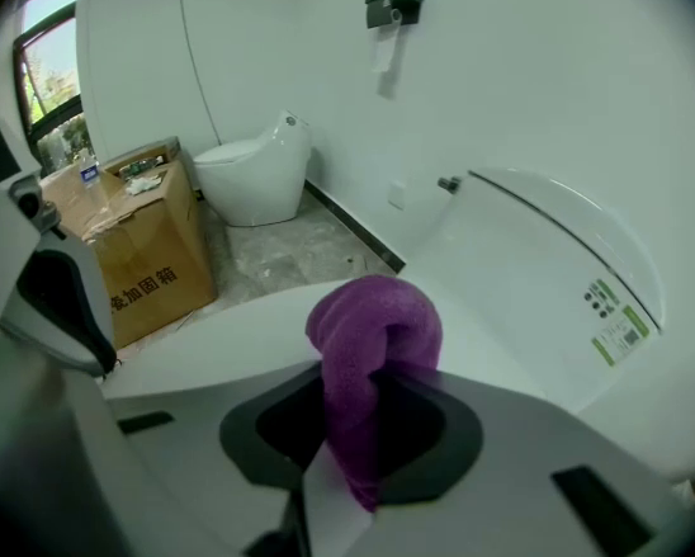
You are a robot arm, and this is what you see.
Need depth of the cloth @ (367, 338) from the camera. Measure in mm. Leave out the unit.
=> 81
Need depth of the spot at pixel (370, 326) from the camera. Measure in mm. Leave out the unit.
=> 82
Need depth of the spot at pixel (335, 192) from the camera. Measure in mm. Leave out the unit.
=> 1142
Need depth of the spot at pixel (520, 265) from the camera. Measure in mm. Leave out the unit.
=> 210
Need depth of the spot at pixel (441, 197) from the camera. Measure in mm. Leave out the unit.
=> 578
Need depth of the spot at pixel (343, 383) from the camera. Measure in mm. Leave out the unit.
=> 82
